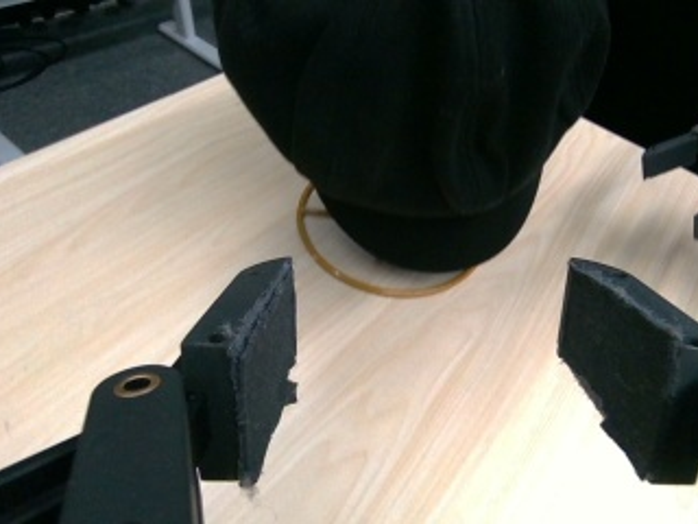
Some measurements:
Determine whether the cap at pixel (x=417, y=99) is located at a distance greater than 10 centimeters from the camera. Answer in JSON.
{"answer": true}
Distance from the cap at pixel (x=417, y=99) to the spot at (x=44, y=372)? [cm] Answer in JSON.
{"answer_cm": 26.9}
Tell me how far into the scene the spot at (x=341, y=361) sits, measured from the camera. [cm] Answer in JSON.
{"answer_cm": 31.6}
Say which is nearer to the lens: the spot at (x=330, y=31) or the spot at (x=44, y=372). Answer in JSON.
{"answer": "spot at (x=330, y=31)"}
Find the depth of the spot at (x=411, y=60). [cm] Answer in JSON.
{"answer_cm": 20.3}
